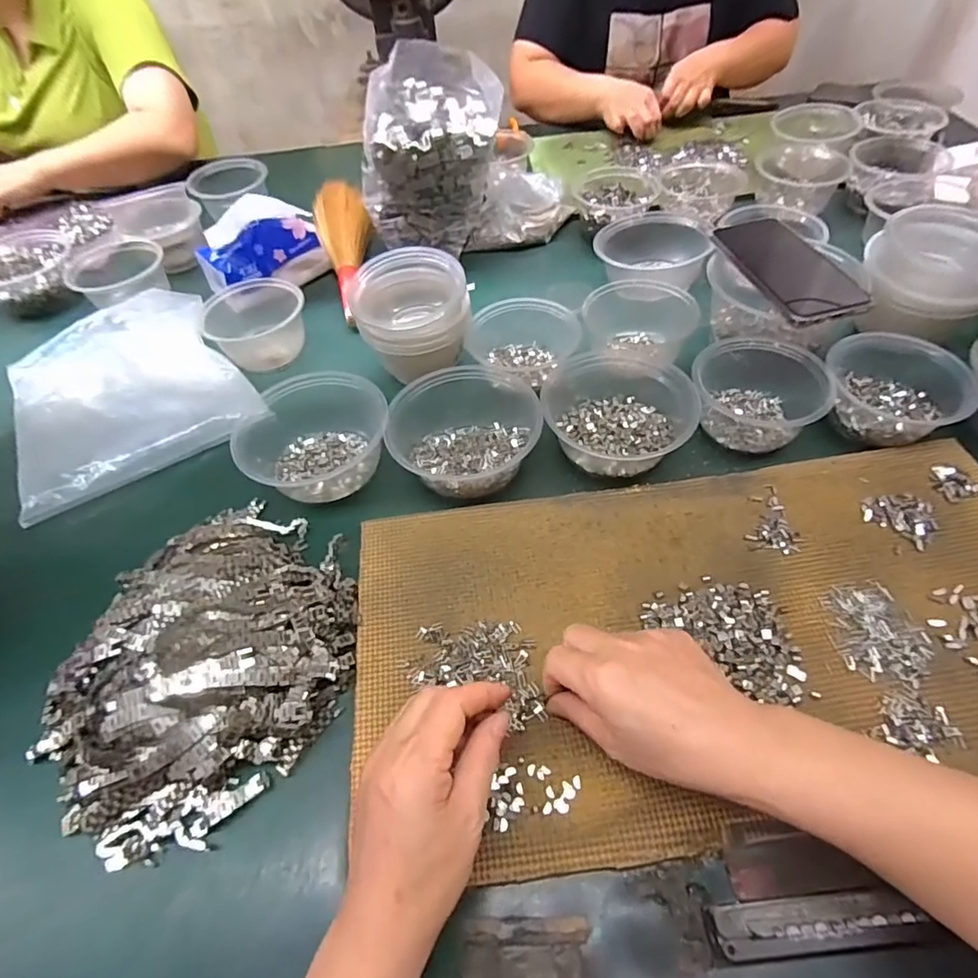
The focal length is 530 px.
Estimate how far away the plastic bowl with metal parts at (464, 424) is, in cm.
48.9
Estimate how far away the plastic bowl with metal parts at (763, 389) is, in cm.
49.0
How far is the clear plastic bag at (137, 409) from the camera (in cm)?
57.6
